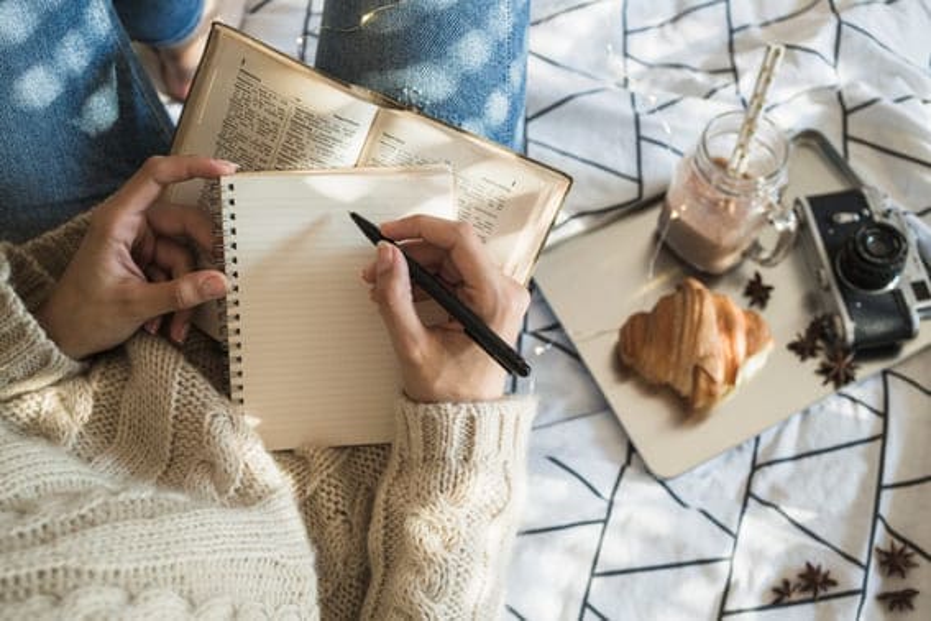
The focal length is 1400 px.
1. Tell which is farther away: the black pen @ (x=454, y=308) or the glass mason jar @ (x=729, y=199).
The glass mason jar
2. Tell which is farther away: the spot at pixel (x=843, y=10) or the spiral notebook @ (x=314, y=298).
The spot at pixel (x=843, y=10)
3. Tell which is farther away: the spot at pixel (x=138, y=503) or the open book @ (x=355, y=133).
The open book @ (x=355, y=133)
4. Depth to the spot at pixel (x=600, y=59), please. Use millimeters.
1284 mm
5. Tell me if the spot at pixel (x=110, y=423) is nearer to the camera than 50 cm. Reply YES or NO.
NO
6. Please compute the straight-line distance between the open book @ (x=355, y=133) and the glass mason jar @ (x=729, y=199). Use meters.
0.301 m
